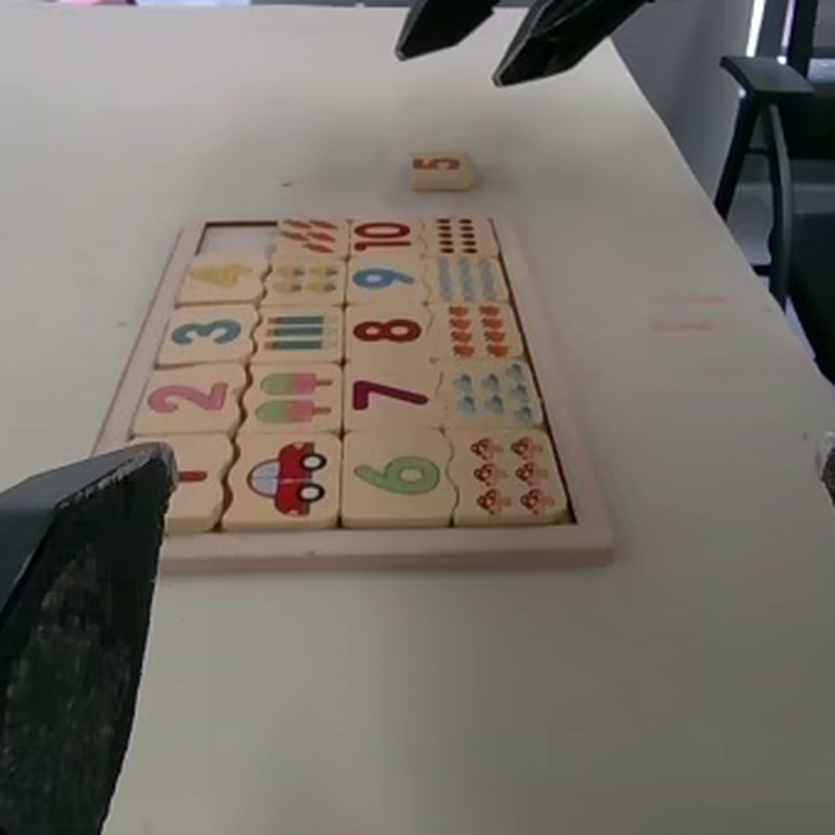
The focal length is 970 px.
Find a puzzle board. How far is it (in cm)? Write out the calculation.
Pixel: (352, 389)
Endpoints: (116, 395), (565, 390)
Span in pixels = √((565 - 116)² + (395 - 390)²) = 449 px
Physical span ≈ 12.9 cm
Distance = focal length × physical span / span in pixels = 970 × 12.9 / 449 = 27.9 cm
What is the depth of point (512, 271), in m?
0.351
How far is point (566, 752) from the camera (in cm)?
18.2
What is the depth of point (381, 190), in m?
0.422
